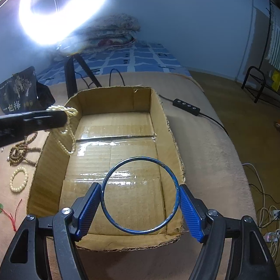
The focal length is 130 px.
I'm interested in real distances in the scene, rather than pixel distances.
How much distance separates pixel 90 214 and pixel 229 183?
8.64 inches

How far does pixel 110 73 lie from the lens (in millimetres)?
493

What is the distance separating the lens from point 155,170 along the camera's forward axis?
0.646ft

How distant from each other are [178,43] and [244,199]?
158.7 cm

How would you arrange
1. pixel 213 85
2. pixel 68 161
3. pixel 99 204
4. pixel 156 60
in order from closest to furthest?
pixel 99 204, pixel 68 161, pixel 156 60, pixel 213 85

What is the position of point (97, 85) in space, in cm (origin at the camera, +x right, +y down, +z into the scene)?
(-11.6, -15.5, 34.2)

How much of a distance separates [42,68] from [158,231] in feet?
4.059

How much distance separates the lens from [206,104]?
0.343 metres

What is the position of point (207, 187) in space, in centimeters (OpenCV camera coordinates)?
(10.7, 7.4, 18.3)

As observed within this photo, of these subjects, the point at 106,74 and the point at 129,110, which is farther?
the point at 106,74

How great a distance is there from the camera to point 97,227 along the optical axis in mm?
139

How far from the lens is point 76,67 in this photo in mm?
611

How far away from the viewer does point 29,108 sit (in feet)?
0.946

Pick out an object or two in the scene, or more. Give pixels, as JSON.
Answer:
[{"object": "pearl strand", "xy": [69, 140]}, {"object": "thin blue bangle", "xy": [140, 158]}, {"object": "cream bead bracelet", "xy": [19, 180]}, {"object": "cable switch", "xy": [186, 106]}]

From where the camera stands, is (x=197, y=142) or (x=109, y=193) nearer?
(x=109, y=193)

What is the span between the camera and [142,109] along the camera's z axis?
0.285 meters

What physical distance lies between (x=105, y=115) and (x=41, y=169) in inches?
6.94

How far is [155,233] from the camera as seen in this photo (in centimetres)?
13.5
